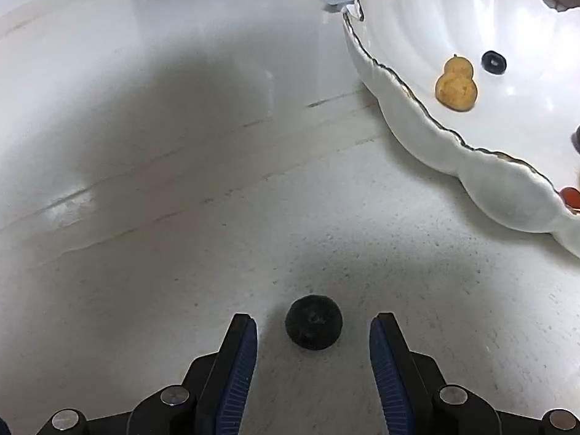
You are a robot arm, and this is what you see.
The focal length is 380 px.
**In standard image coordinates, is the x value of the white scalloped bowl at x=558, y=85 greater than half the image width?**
Yes

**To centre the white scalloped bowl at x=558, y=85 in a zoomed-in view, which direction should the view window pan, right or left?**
Right

